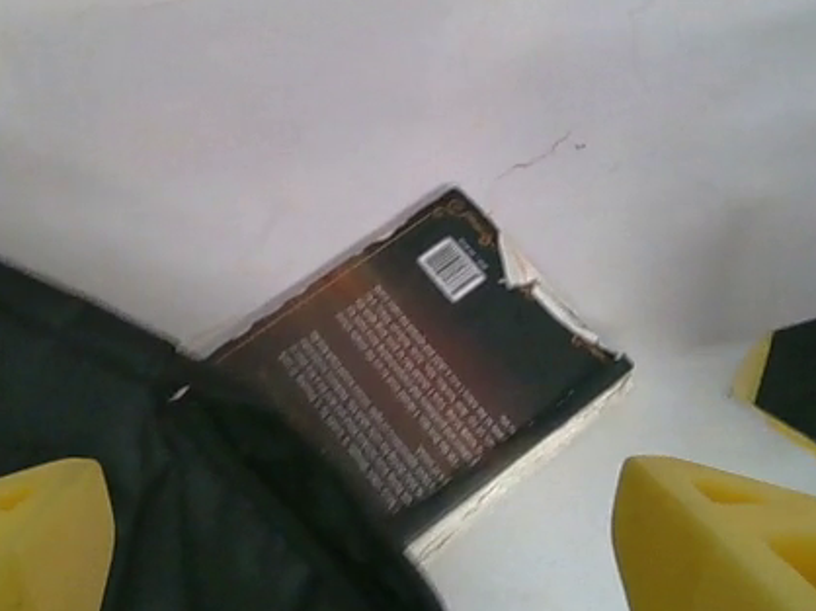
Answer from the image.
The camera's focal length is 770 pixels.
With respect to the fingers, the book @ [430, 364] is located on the right.
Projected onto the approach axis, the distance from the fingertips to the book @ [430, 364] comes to 24.9 centimeters.
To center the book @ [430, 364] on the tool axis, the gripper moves 3.7 centimeters right and 16.7 centimeters down.
